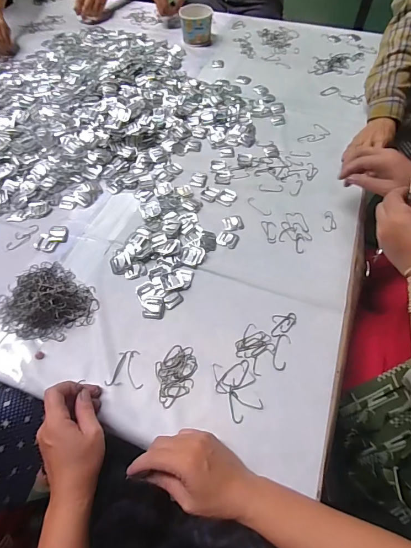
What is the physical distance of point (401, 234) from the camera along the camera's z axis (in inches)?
14.86

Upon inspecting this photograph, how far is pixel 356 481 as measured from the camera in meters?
0.555

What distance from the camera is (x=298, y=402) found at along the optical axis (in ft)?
1.418

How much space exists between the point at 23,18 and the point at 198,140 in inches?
36.15

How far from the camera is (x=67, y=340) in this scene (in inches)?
19.14

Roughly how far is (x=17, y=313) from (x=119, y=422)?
21.0 centimetres

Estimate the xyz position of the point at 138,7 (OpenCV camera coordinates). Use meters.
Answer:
(-0.232, -0.925, 1.141)

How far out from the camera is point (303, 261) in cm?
55.5

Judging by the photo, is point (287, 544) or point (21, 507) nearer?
point (287, 544)

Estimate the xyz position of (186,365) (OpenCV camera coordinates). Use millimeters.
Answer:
(-26, 124, 461)

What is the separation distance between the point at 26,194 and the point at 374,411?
69.6 centimetres

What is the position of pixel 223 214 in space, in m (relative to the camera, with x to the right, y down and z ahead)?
(0.033, -0.108, 0.609)

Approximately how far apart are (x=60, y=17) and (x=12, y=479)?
1.331 meters

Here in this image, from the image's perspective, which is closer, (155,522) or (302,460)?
(302,460)

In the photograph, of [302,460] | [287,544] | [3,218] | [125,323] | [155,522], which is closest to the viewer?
[287,544]

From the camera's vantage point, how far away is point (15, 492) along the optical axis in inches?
20.26

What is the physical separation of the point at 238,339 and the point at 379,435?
241 mm

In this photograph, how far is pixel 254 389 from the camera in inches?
17.47

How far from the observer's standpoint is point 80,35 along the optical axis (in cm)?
101.0

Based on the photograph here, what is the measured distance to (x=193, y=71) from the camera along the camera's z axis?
0.882 metres

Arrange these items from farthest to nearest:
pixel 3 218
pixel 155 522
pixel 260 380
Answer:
pixel 3 218 > pixel 155 522 > pixel 260 380

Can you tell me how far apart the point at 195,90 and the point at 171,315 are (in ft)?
1.982

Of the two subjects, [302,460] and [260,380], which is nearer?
[302,460]
